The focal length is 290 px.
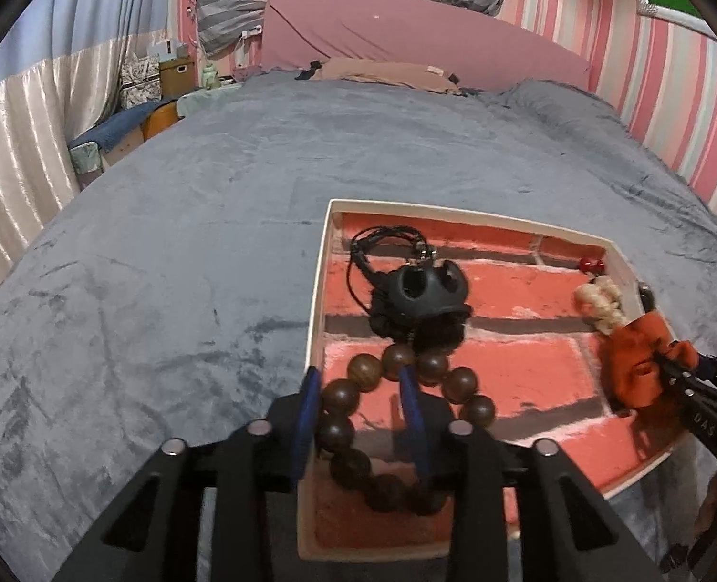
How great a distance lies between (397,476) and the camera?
0.122 m

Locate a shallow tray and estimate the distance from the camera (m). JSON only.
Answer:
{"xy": [316, 287], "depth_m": 0.161}

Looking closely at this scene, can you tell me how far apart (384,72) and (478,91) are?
1.698 ft

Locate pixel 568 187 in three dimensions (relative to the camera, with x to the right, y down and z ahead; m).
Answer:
(0.404, -0.202, 0.435)

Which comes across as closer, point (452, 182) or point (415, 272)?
point (415, 272)

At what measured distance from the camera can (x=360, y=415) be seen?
146mm

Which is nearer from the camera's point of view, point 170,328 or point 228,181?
point 170,328

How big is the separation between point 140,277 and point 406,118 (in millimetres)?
610

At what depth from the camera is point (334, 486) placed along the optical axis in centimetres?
11.6

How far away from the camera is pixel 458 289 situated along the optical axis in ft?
0.511

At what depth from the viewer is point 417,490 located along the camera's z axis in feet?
0.378

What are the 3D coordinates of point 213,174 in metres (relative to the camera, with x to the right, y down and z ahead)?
(-0.191, -0.154, 0.331)

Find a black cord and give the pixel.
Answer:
(385,232)

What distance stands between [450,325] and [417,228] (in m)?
0.119

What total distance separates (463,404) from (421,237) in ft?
0.436

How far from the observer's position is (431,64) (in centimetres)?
119.6

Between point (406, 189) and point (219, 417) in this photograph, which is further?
point (406, 189)

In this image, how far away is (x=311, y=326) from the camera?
0.143 meters

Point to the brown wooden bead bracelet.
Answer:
(460, 379)

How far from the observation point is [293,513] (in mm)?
106
